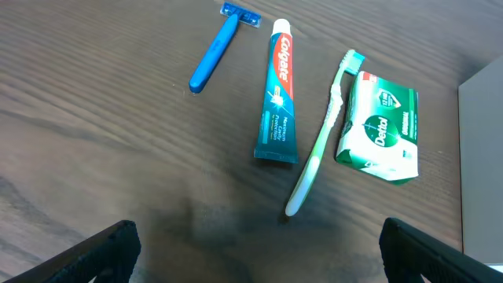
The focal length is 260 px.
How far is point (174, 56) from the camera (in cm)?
22.9
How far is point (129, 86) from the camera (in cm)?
20.8
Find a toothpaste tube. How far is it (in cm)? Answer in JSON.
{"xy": [277, 145], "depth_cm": 19.4}
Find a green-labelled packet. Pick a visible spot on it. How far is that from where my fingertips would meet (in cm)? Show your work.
Where the fingertips would meet: at (250, 232), depth ~ 9.5 cm
Green-labelled packet: at (378, 144), depth ~ 18.7 cm
Ahead = object depth - fingertip depth = 18.7 - 9.5 = 9.2 cm
Right of the fingertips ~ 9.3 cm
Down from the fingertips ~ -3.2 cm
Total distance = sqrt(ahead**2 + right**2 + down**2) = sqrt(9.2**2 + 9.3**2 + (-3.2)**2) = 13.5 cm
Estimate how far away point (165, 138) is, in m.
0.192
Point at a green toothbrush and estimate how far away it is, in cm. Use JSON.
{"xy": [354, 58], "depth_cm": 25.4}
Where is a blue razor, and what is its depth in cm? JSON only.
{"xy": [238, 14], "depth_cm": 25.6}
